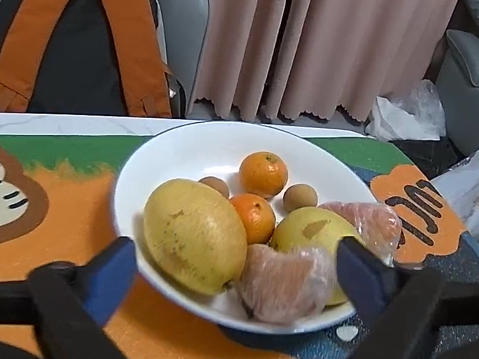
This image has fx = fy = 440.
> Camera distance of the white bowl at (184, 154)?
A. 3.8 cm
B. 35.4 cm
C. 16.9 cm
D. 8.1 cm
B.
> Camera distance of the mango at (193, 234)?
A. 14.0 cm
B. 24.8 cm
B.
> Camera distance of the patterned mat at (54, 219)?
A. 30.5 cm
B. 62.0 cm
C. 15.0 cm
A.
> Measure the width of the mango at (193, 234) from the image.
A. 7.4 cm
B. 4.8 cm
A.
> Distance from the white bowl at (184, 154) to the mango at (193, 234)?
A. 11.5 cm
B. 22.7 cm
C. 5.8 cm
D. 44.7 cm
A.
